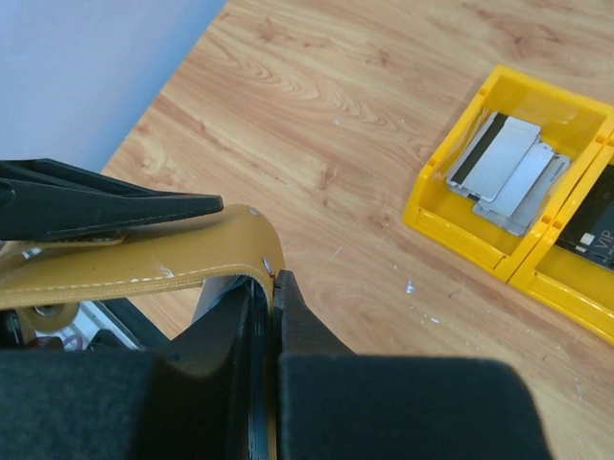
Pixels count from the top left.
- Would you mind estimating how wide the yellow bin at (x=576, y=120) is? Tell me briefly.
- About 0.118 meters, judging by the image.
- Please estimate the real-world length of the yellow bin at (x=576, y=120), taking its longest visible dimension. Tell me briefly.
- Looks like 0.181 meters.
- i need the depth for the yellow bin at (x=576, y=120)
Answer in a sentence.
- It's 0.395 meters away.
